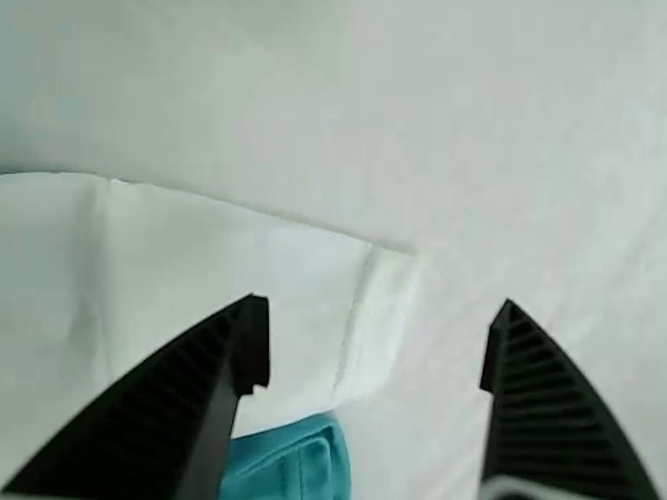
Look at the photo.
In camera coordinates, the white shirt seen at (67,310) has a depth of 179 mm.
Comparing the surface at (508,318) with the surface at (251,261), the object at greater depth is the surface at (251,261).
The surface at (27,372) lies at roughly 178 mm from the camera.
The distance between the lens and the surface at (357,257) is 210 mm.
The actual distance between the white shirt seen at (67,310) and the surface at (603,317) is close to 177 mm.
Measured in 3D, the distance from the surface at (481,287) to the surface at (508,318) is 93 mm.
